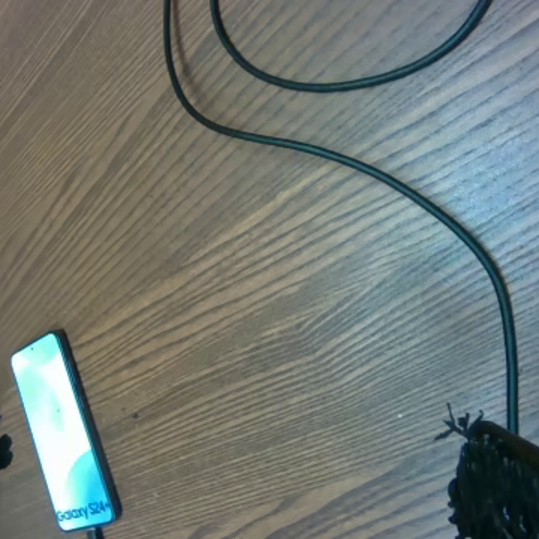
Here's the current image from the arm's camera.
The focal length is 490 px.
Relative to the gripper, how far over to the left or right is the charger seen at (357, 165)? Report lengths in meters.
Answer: Right 0.068 m
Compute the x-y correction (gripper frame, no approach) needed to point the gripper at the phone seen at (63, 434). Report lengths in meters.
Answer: Left 0.139 m, down 0.220 m
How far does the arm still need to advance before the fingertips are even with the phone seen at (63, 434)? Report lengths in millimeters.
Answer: 232 mm
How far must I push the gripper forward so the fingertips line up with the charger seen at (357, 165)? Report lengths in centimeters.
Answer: 19.4 cm
